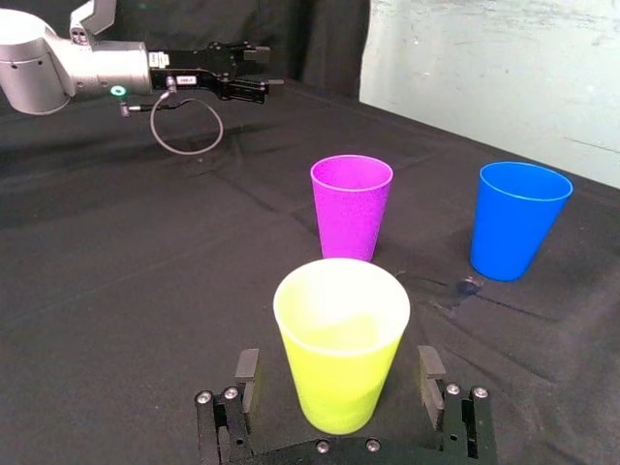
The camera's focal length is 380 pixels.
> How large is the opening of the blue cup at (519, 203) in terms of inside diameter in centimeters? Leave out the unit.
6
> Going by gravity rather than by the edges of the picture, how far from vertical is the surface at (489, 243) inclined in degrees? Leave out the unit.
6
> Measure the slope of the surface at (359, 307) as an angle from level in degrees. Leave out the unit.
79
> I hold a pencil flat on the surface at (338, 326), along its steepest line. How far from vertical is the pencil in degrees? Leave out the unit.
15
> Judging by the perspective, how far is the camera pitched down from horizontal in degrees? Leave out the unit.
35
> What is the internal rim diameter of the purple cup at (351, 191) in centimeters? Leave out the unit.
6
